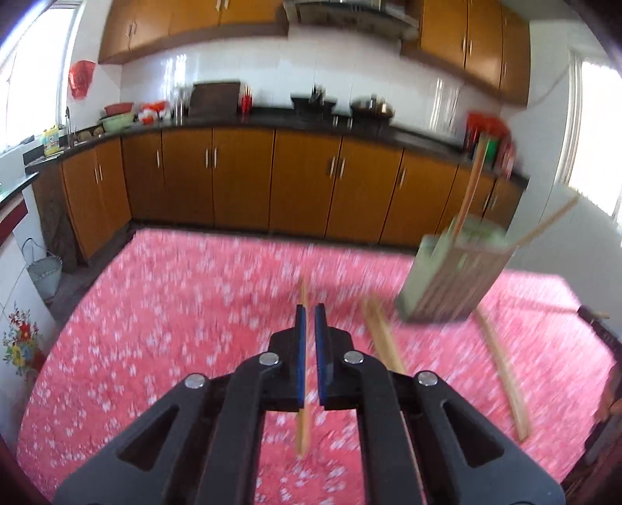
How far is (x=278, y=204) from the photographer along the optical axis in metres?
1.435

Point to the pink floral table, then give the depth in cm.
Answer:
[175, 310], 25.6 cm

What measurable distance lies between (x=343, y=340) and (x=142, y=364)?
0.228 metres

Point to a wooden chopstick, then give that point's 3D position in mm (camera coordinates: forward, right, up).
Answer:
[303,431], at (169, -5, -158)

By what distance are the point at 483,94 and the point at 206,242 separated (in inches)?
96.12

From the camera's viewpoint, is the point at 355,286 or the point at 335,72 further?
the point at 335,72

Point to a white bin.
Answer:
(43, 276)

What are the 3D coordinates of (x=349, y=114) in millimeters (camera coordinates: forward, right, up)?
(1564, 301, 1046)

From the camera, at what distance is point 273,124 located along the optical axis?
116.3cm

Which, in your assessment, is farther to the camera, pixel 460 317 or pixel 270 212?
pixel 270 212

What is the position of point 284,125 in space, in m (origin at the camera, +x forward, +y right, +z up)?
(1.165, -0.135, 0.698)

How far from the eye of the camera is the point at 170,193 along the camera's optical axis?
1376mm

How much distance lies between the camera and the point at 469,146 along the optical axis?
1.514m

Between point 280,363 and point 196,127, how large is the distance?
1472mm

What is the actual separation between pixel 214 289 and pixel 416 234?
1524 millimetres

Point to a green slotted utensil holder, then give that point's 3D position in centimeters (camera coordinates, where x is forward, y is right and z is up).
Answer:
[453, 279], at (24.5, 17.0, -3.1)

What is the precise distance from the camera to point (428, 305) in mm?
271

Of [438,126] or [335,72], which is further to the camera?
[438,126]

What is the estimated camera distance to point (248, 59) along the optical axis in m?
1.324

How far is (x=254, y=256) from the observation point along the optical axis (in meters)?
0.370

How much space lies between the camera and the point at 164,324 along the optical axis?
0.771ft
